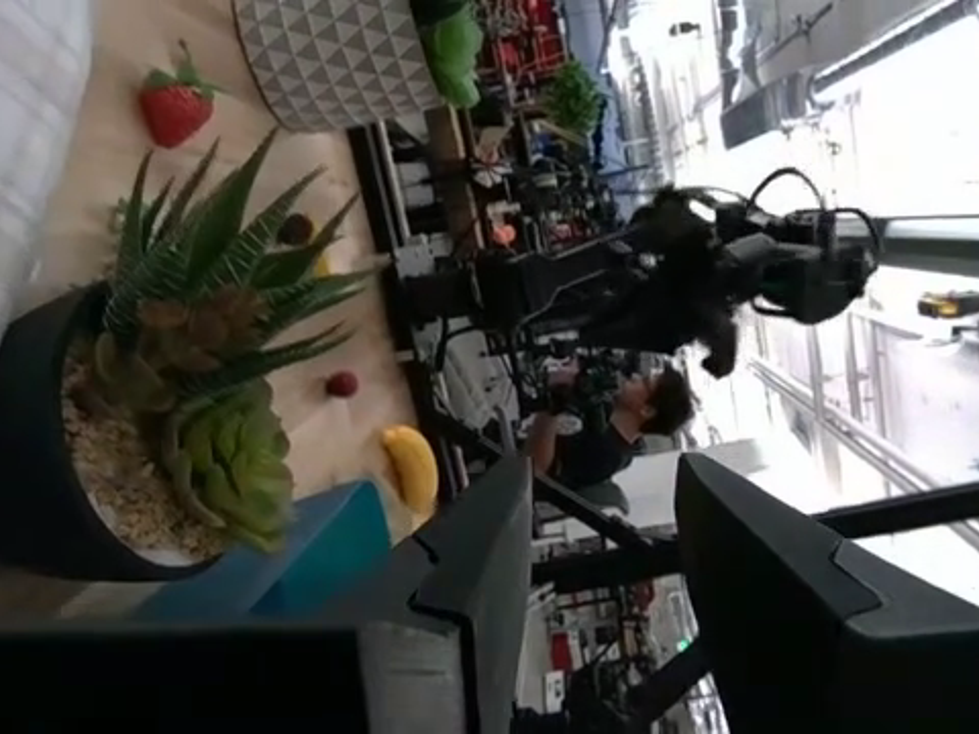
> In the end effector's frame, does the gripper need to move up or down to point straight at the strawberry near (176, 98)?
up
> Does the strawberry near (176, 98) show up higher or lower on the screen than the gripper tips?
higher
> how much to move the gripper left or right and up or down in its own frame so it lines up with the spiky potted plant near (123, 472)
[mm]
left by 140 mm, then down by 40 mm
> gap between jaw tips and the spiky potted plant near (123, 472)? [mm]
164 mm
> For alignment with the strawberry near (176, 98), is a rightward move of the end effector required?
no
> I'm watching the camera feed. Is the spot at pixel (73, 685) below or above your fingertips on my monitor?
below
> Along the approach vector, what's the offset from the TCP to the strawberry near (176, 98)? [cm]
26.9 cm
